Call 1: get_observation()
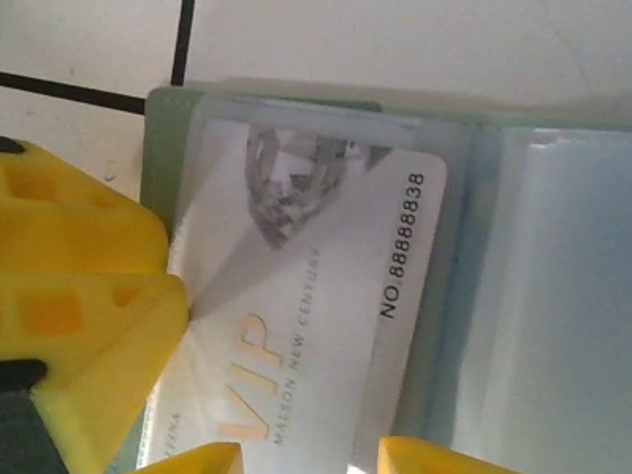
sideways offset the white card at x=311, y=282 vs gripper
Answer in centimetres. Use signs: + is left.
-0.1
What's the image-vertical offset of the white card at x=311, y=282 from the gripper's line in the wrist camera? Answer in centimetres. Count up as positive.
1.4
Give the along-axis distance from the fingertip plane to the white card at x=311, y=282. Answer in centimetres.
3.2
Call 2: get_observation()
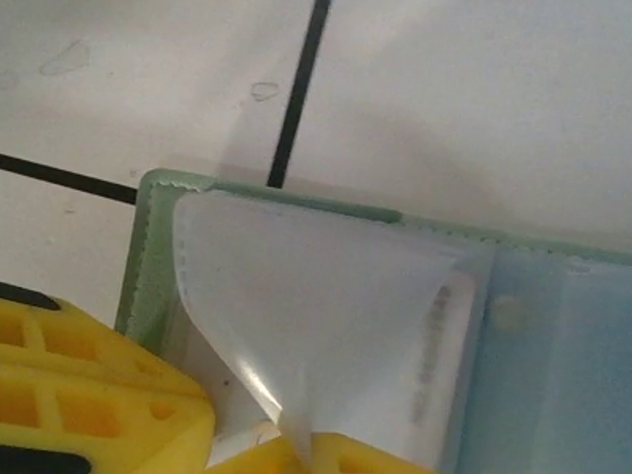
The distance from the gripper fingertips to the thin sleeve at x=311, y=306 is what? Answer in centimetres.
3.2
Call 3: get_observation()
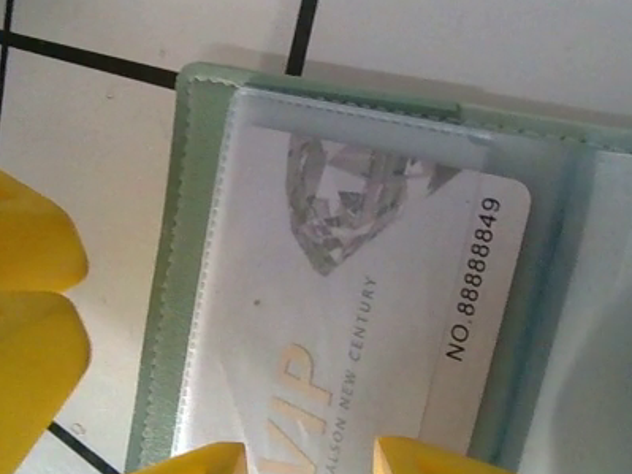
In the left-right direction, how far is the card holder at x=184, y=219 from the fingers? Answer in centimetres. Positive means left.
2.6
